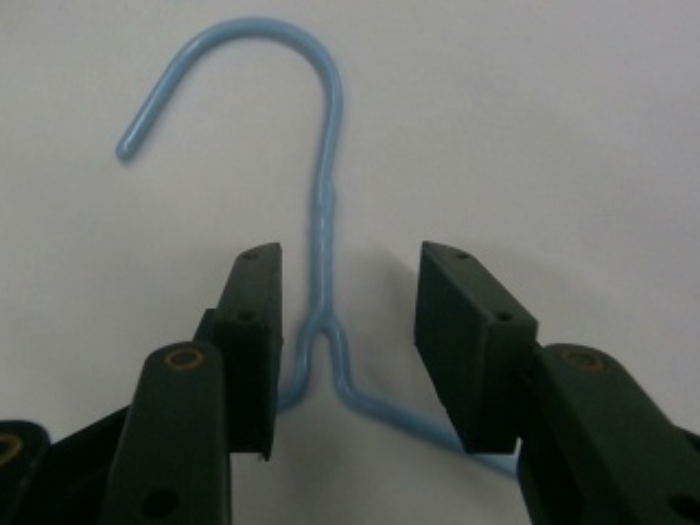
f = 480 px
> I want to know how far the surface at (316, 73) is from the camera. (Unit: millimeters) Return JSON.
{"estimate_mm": 129}
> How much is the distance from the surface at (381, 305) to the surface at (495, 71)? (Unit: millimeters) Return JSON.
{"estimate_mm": 69}
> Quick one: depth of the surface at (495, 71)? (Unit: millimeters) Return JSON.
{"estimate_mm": 130}
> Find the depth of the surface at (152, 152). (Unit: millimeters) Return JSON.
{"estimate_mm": 125}
